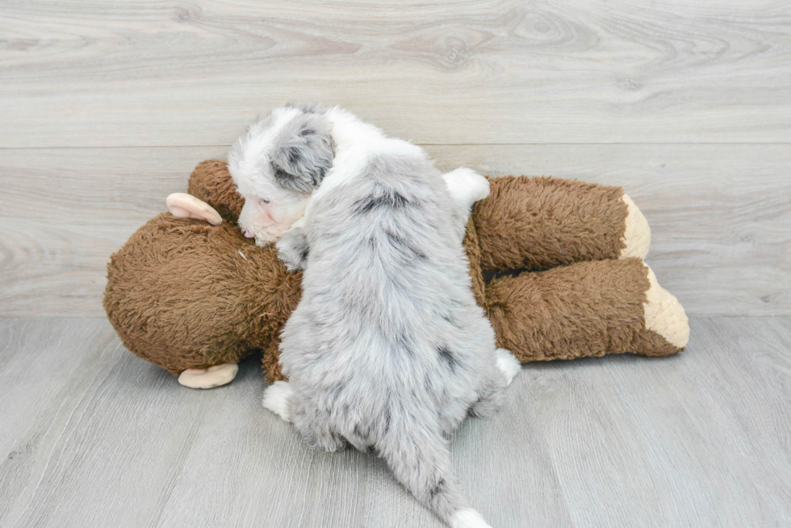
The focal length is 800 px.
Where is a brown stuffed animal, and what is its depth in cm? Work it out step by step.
Location: (508, 245)
Endpoints: (108, 289), (653, 273)
Apparent span = sqrt((653 - 108)^2 + (289 - 273)^2) = 545 px
Physical span ≈ 53.0 cm
Depth = focal length * physical span / apparent span = 800 * 53.0 / 545 = 77.8 cm
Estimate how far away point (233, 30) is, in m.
0.778
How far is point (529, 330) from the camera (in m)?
0.776
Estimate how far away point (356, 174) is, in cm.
66.6
